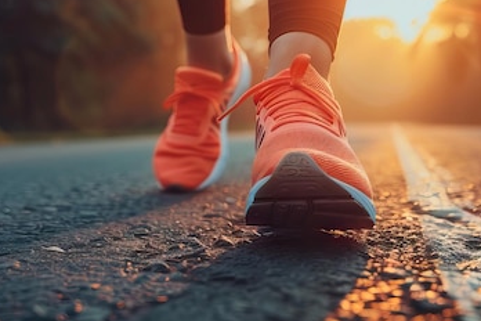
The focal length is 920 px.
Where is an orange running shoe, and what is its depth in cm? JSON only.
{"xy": [304, 157], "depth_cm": 71.3}
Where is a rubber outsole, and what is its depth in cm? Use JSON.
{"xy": [307, 198], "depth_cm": 70.4}
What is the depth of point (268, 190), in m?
0.710
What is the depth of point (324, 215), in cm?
70.4
